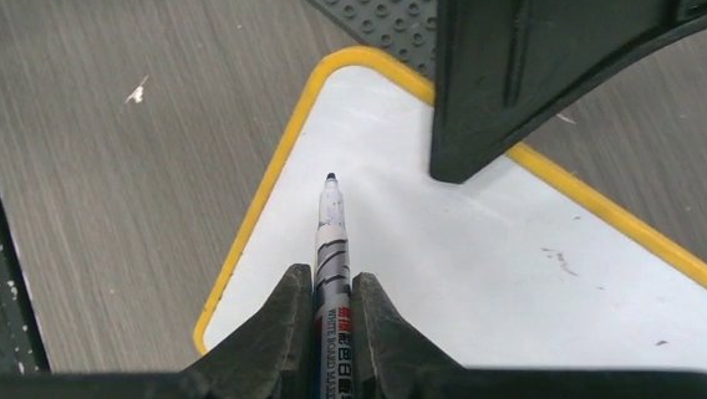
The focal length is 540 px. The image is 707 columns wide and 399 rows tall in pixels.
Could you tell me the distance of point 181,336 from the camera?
0.33 metres

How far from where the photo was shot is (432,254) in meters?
0.21

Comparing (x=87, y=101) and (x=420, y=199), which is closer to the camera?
(x=420, y=199)

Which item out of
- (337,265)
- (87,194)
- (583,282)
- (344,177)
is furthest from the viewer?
(87,194)

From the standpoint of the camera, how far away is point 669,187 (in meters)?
0.39

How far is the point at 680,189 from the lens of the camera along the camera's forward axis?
1.272 ft

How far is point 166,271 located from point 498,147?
0.24m

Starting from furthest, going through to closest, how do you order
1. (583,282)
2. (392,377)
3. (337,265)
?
(583,282) → (337,265) → (392,377)

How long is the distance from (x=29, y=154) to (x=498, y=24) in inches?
12.22

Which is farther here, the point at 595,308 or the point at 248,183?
the point at 248,183

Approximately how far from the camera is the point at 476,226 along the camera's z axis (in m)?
0.20

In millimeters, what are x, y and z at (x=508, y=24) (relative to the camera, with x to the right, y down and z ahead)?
(44, -50, 156)

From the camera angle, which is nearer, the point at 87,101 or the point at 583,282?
the point at 583,282

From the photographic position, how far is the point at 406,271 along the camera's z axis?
0.723ft

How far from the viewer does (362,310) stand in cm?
11.2

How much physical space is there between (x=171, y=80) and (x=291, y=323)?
299 mm

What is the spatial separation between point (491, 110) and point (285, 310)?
0.10m

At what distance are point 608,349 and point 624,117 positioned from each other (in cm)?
25.4

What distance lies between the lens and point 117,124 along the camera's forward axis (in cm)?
35.1

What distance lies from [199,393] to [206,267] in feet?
1.02

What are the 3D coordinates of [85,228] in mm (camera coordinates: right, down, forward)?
(-170, 18, 335)

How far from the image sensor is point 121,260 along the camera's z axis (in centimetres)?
33.4

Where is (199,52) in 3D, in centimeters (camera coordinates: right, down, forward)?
(-10.5, -9.9, 36.7)
